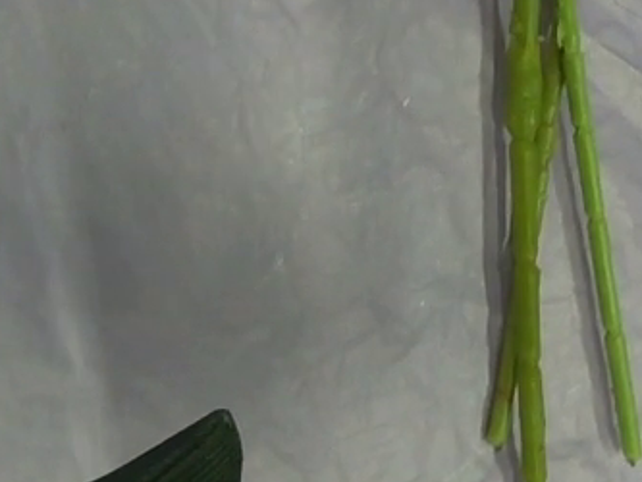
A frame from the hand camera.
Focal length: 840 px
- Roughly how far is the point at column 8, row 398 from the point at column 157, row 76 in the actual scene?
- roughly 6.6 cm
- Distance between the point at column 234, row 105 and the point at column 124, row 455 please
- roughly 7.3 cm
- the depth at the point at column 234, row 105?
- roughly 17.2 cm
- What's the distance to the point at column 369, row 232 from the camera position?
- roughly 18.5 cm
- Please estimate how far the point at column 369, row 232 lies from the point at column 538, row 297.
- roughly 4.9 cm
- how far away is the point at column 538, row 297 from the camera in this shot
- roughly 20.1 cm
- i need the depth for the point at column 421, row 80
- roughly 18.3 cm
